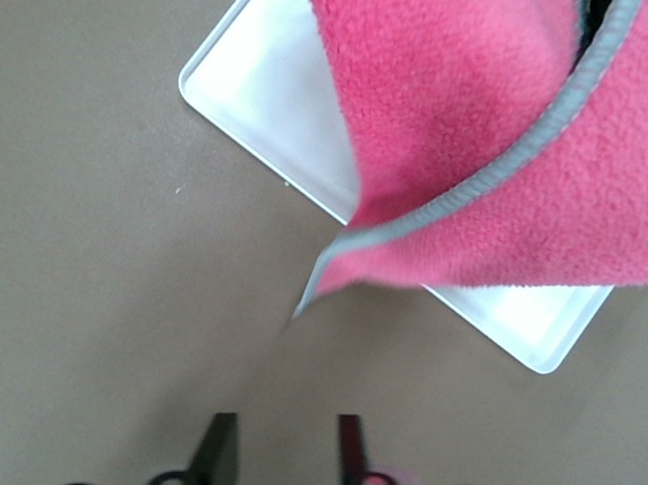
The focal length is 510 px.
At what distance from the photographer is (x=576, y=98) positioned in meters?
0.117

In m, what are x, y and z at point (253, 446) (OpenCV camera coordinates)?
(-0.034, 0.099, 0.245)

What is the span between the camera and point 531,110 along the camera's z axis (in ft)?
0.392

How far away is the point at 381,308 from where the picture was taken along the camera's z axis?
0.253 metres

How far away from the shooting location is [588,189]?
12.6cm

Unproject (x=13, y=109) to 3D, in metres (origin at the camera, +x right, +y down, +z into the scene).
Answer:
(-0.135, -0.058, 0.219)

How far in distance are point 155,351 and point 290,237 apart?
0.270 ft

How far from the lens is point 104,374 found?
0.756ft

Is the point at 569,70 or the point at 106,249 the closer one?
the point at 569,70

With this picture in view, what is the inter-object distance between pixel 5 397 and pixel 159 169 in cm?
12.3

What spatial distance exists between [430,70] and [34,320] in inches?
7.91

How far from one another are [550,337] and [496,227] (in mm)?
159

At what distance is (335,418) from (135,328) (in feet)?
0.347

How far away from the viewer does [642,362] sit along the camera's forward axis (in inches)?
11.16

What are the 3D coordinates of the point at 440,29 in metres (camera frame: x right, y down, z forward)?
(0.026, -0.048, 0.115)

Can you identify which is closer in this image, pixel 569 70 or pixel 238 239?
pixel 569 70

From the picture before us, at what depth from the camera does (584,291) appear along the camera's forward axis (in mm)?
270

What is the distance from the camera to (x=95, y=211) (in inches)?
8.94

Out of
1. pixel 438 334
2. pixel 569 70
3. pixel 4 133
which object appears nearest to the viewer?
pixel 569 70

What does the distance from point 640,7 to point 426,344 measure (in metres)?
0.179

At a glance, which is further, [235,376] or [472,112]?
[235,376]

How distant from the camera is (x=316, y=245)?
9.69 inches

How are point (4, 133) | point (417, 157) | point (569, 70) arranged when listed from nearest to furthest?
point (569, 70) → point (417, 157) → point (4, 133)
